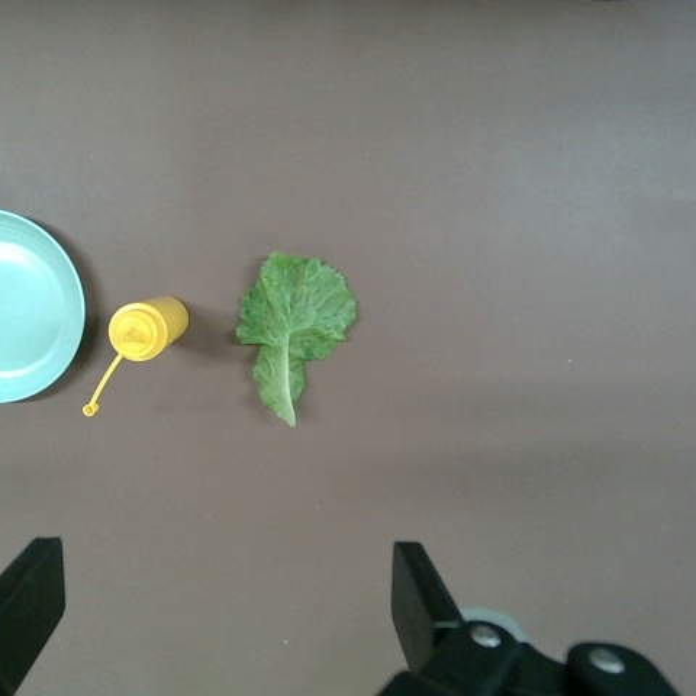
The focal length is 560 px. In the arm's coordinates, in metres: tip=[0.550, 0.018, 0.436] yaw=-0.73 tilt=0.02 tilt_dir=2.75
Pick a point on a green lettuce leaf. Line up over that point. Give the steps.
Green lettuce leaf: pixel (300, 305)
Where the gripper would land: (262, 358)
Error right in the picture ≈ 0.039 m
Error up in the picture ≈ 0.055 m
Picture right, in the arm's axes = (cos(yaw), sin(yaw)) = (cos(-0.73), sin(-0.73)) = (0.745, -0.667)
Picture up, in the arm's axes = (-sin(yaw), cos(yaw)) = (0.667, 0.745)
Move = error right · picture right + error up · picture up = 0.039 · (0.745, -0.667) + 0.055 · (0.667, 0.745) = (0.066, 0.015) m
Target = tip + move = (0.550, 0.018) + (0.066, 0.015) = (0.616, 0.033) m
Distance to move = √(0.066² + 0.015²) = 0.068 m
Lined up already (within 0.02 m)? 0.068 ≥ 0.02, so no
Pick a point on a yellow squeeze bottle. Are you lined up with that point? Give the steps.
Yellow squeeze bottle: pixel (145, 326)
Where the gripper would land: (262, 358)
Error right in the picture ≈ -0.089 m
Error up in the picture ≈ 0.045 m
Picture right, in the arm's axes = (cos(yaw), sin(yaw)) = (cos(-0.73), sin(-0.73)) = (0.745, -0.667)
Picture up, in the arm's axes = (-sin(yaw), cos(yaw)) = (0.667, 0.745)
Move = error right · picture right + error up · picture up = -0.089 · (0.745, -0.667) + 0.045 · (0.667, 0.745) = (-0.036, 0.093) m
Target = tip + move = (0.550, 0.018) + (-0.036, 0.093) = (0.514, 0.111) m
Distance to move = √((-0.036)² + 0.093²) = 0.100 m
Lined up (within 0.02 m)? 0.100 ≥ 0.02, so no
